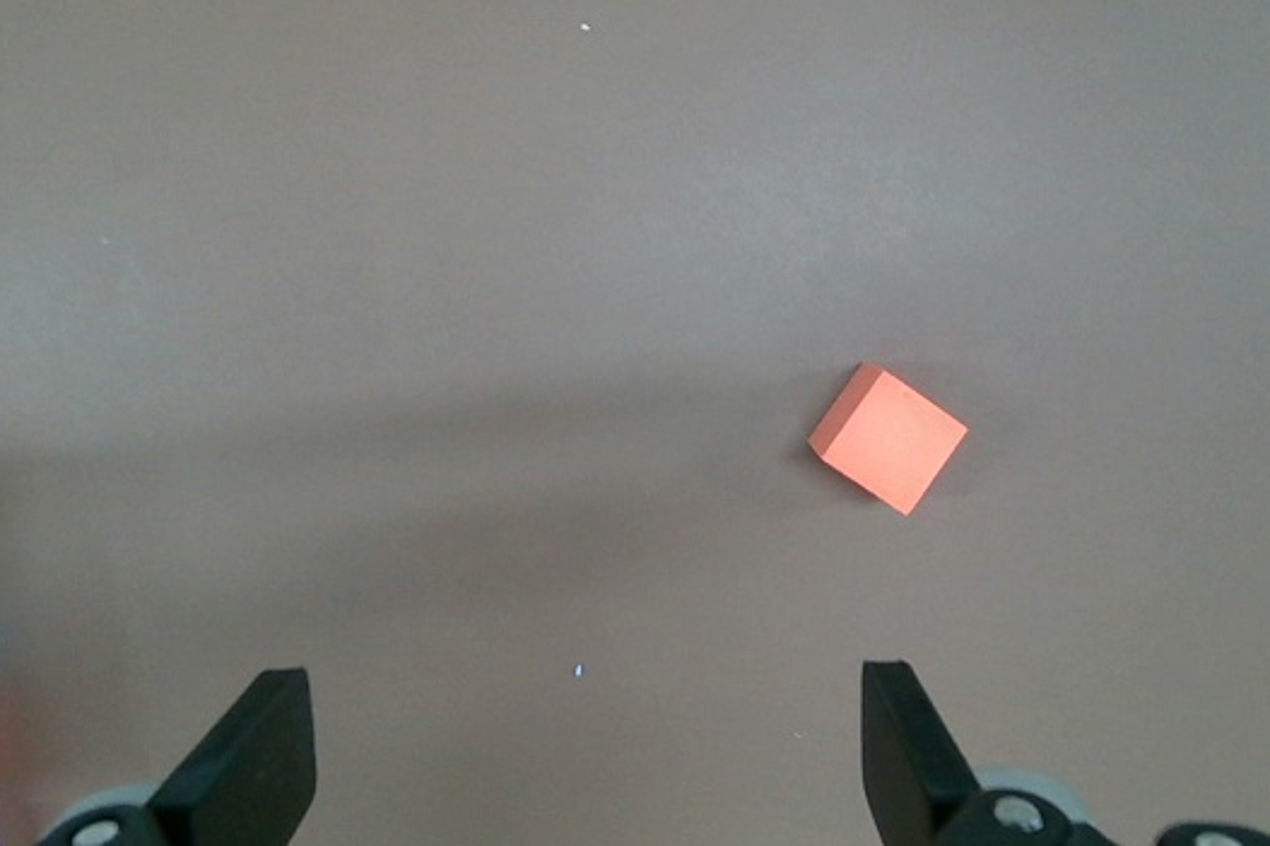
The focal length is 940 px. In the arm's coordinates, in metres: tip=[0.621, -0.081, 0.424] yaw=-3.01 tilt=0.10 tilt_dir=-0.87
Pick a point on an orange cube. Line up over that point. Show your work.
Orange cube: pixel (880, 435)
Spot straight below the gripper: (664, 415)
Gap right in the picture ≈ 0.124 m
Gap up in the picture ≈ -0.006 m
Picture right, in the arm's axes = (cos(yaw), sin(yaw)) = (cos(-3.01), sin(-3.01)) = (-0.991, -0.131)
Picture up, in the arm's axes = (-sin(yaw), cos(yaw)) = (0.131, -0.991)
Move = gap right × picture right + gap up × picture up = 0.124 × (-0.991, -0.131) + (-0.006) × (0.131, -0.991) = (-0.124, -0.010) m
New position = tip + move = (0.621, -0.081) + (-0.124, -0.010) = (0.497, -0.091) m
Distance to move = √((-0.124)² + (-0.010)²) = 0.124 m
Lined up before moving (within 0.02 m)? 0.124 ≥ 0.02, so no
